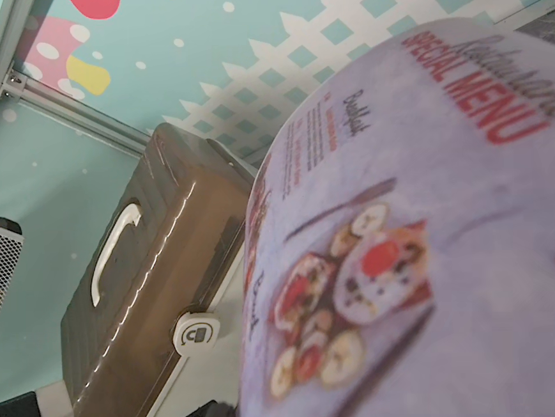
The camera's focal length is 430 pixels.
### Quick one: depth of point (134, 362)?
1) 924 mm
2) 476 mm
2

### Quick one: depth of point (515, 18)?
1) 1794 mm
2) 936 mm
3) 255 mm
4) 488 mm
4

### Quick one: depth of point (175, 112)?
1) 718 mm
2) 357 mm
1

### Quick one: depth of point (117, 57)?
1) 228 mm
2) 374 mm
3) 612 mm
4) 1002 mm
3

### Quick one: depth of point (193, 359)?
1) 510 mm
2) 1737 mm
3) 941 mm
1

### Quick one: depth of point (36, 237)?
1) 1703 mm
2) 1045 mm
3) 641 mm
4) 393 mm
3

### Find the distance between point (132, 250) and the camera.
1) 476 mm
2) 899 mm
1

